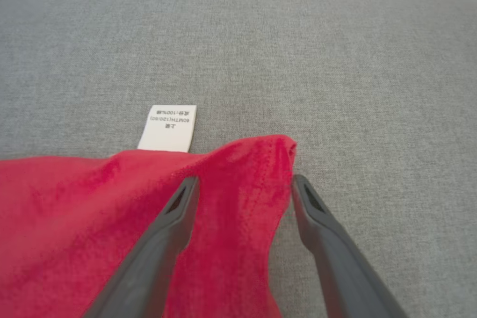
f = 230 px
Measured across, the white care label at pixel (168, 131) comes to 1.1 inches.
